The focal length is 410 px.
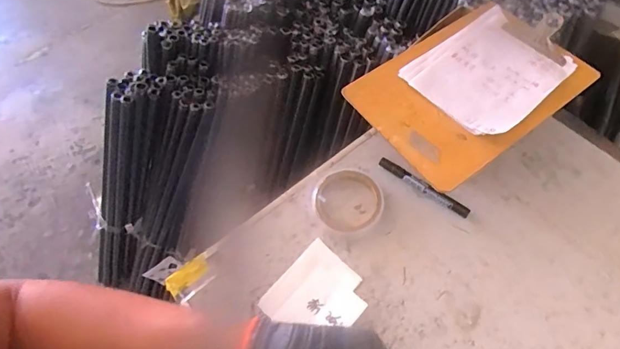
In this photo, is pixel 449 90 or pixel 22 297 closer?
pixel 22 297

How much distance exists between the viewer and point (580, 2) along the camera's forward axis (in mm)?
666

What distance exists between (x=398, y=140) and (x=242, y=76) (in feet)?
1.344

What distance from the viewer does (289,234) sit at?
55.7cm

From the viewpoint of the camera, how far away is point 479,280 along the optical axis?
50.9 cm

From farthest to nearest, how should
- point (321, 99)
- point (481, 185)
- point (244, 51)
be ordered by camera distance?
point (321, 99), point (244, 51), point (481, 185)

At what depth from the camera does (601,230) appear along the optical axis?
0.530m

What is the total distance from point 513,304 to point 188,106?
0.610m

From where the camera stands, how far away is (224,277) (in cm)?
53.8

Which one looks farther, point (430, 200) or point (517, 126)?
point (430, 200)

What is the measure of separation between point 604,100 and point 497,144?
69.0cm

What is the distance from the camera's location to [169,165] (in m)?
0.923

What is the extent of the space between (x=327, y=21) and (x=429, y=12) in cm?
21.4

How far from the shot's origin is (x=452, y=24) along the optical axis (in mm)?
576

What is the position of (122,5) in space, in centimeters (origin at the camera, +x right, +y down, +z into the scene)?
(-92.1, -84.2, 203.1)

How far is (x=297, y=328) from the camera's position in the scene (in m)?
0.309

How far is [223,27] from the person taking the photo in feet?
2.714

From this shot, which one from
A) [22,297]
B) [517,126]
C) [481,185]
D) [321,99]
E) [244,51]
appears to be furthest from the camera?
[321,99]

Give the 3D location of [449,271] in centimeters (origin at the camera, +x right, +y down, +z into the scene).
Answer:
(17.7, 12.2, 51.7)

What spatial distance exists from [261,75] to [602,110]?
803 millimetres

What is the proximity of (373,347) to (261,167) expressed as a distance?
70.6cm

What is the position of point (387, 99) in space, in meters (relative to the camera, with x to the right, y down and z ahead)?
(0.101, -0.098, 0.523)

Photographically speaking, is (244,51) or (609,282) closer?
(609,282)
